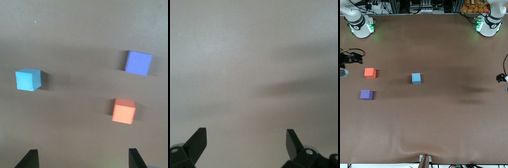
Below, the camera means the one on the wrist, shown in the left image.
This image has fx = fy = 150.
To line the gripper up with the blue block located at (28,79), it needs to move 20 centimetres to the left.
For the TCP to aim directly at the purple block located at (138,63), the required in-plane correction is 14 centimetres to the right and 12 centimetres up.
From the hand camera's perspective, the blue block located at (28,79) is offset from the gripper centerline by 7 centimetres up.
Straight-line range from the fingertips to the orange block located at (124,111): 35 centimetres.
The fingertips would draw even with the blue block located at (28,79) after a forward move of 35 centimetres.
